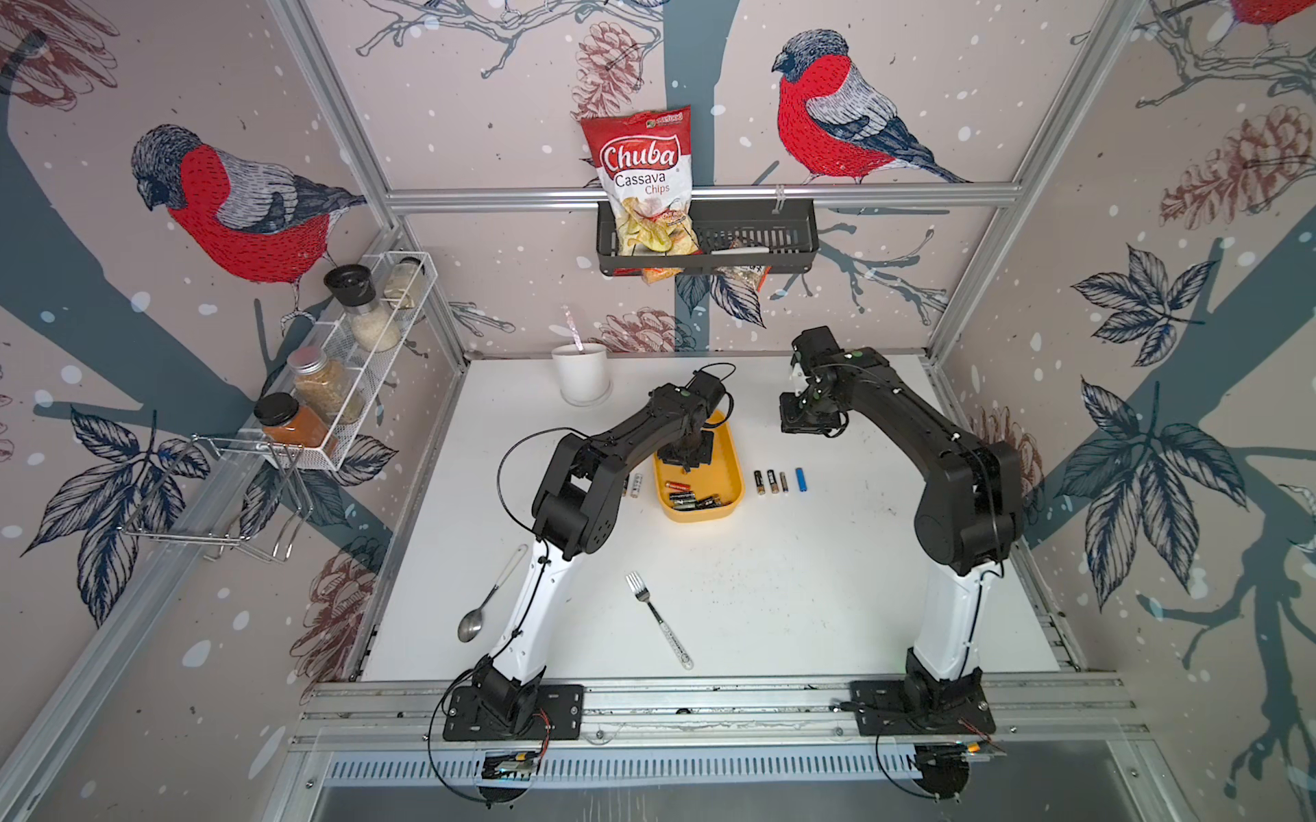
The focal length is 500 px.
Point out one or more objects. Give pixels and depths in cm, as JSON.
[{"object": "small clear spice jar", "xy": [401, 284], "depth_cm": 85.9}, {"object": "silver metal fork", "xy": [635, 579], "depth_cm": 87.5}, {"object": "clear acrylic spice rack", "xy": [369, 307], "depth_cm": 76.3}]
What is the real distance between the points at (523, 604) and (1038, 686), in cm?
79.8
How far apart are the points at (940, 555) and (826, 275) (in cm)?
74.0
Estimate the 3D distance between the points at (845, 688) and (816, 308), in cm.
80.3
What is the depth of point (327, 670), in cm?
80.5
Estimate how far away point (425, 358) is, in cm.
114.0
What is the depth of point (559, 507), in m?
0.605
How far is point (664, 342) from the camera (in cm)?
126.6
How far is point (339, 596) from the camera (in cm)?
83.7
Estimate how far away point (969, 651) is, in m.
0.616
